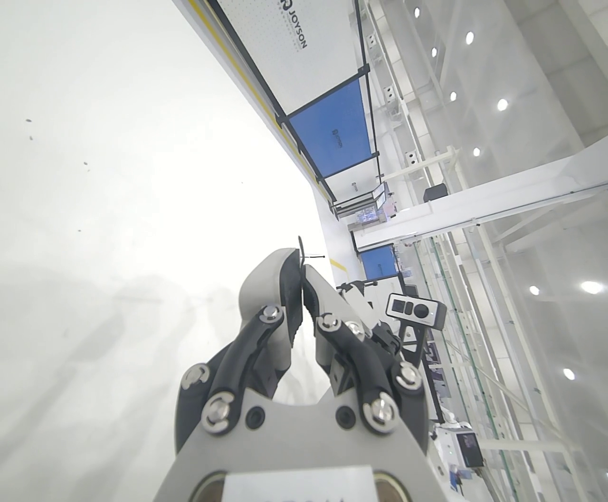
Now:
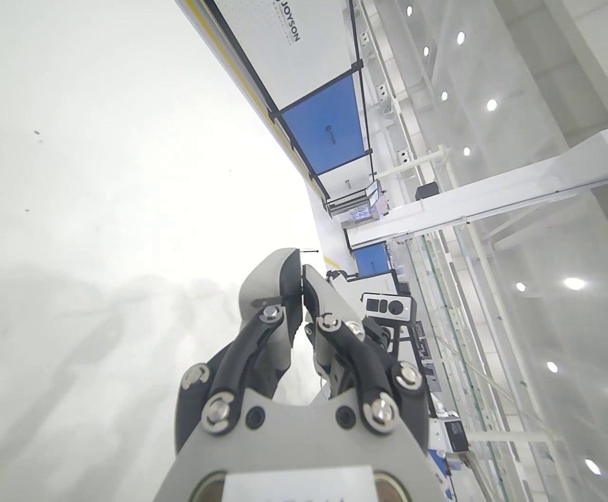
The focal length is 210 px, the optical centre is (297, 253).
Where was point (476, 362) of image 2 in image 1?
[488, 368]
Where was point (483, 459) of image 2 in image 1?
[495, 469]
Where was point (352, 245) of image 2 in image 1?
[359, 247]
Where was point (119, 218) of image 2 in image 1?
[147, 229]
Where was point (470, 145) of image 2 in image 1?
[480, 146]
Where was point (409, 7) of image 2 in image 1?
[417, 9]
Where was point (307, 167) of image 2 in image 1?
[313, 170]
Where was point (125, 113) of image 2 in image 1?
[151, 135]
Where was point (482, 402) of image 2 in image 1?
[494, 409]
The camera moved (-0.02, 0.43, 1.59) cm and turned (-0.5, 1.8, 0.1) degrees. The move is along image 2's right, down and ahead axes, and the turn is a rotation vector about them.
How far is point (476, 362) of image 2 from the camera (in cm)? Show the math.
In image 1: (488, 368)
Lens distortion: small
With the camera's turn undone = (488, 368) rotated by (0.5, -1.8, -0.1) degrees = (476, 362)
Parallax in x = 476 - 476 = 0 px, too small to triangulate
Estimated depth: about 395.5 cm
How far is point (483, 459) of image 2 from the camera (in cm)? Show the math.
In image 1: (495, 469)
Lens distortion: small
With the camera's turn undone = (495, 469) rotated by (0.5, -1.8, -0.1) degrees = (482, 459)
Parallax in x = 482 - 483 = -1 px, too small to triangulate
Estimated depth: about 372.4 cm
